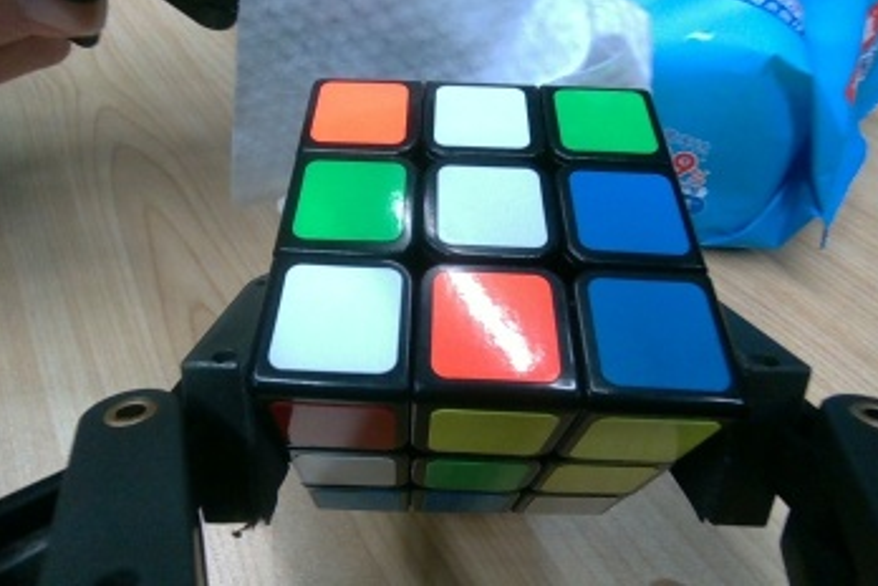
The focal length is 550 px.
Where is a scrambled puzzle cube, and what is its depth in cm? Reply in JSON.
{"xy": [483, 284], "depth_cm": 6.1}
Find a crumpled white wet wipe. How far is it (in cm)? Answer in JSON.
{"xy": [404, 41], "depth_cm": 10.2}
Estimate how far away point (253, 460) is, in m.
0.064
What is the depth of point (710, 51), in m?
0.141
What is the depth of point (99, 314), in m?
0.170
